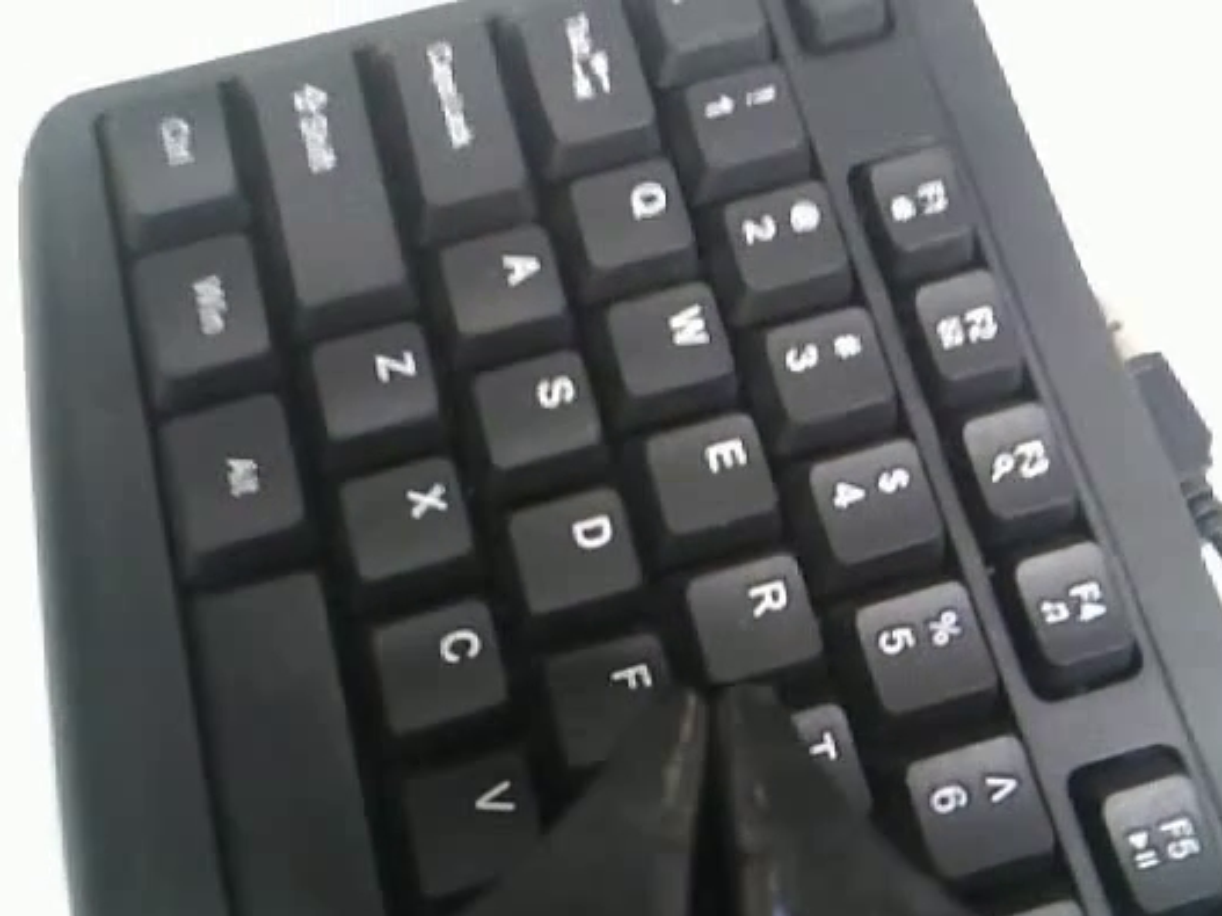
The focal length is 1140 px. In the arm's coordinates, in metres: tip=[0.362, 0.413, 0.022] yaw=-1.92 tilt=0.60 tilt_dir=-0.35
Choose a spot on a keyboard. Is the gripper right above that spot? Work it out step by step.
Keyboard: pixel (515, 369)
Spot straight below the gripper: (707, 828)
Gap right in the image ≈ -0.026 m
Gap up in the image ≈ 0.057 m
Image right, in the arm's axes = (cos(yaw), sin(yaw)) = (cos(-1.92), sin(-1.92)) = (-0.342, -0.940)
Image up, in the arm's axes = (-sin(yaw), cos(yaw)) = (0.940, -0.342)
Move = gap right × image right + gap up × image up = -0.026 × (-0.342, -0.940) + 0.057 × (0.940, -0.342) = (0.062, 0.005) m
Goal = tip + move = (0.362, 0.413) + (0.062, 0.005) = (0.424, 0.418) m
Length of the move = √(0.062² + 0.005²) = 0.062 m
Lined up (within 0.02 m)? 0.062 ≥ 0.02, so no
